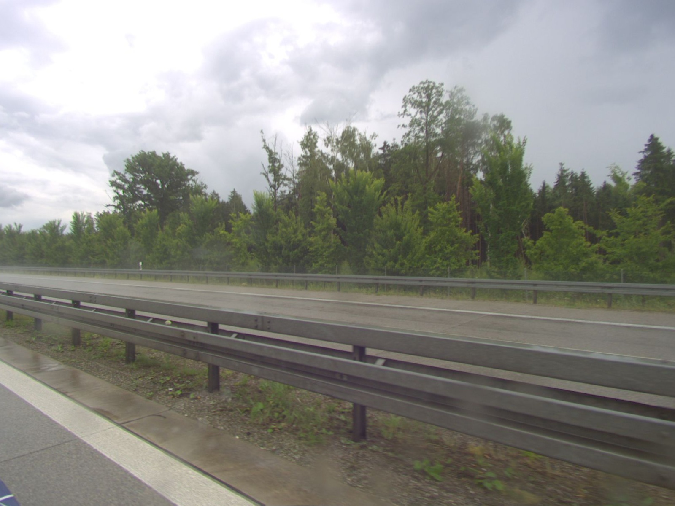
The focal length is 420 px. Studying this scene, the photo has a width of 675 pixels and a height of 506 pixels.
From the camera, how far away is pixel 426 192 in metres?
43.0

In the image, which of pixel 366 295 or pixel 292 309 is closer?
pixel 292 309

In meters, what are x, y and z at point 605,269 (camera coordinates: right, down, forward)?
(9.73, 0.58, 16.18)

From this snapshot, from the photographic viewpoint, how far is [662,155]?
212ft

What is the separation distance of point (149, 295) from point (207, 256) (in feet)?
41.0

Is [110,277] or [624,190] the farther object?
[110,277]

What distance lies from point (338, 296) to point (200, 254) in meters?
16.8

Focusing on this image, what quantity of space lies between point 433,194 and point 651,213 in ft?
93.0

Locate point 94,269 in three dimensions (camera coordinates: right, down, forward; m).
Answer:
(-24.60, 1.62, 40.82)

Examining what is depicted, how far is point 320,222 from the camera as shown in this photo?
2452 cm

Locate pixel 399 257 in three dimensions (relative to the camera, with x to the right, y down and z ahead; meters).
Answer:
(2.98, 0.20, 20.81)

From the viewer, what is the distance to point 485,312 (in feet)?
40.1

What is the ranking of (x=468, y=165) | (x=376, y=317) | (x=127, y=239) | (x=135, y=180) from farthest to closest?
(x=135, y=180) > (x=468, y=165) > (x=127, y=239) > (x=376, y=317)

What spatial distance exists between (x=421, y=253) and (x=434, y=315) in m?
9.62

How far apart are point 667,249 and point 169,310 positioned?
54.4 ft

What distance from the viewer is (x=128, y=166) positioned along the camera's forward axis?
70.6 metres

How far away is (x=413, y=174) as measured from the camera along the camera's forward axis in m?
44.1

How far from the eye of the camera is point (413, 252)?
71.2 ft

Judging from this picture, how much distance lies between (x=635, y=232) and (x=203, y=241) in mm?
25222

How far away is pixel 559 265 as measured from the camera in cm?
1700

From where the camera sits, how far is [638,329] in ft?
30.7

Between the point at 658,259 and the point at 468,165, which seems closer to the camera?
the point at 658,259

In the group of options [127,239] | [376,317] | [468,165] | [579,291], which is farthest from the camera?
[468,165]
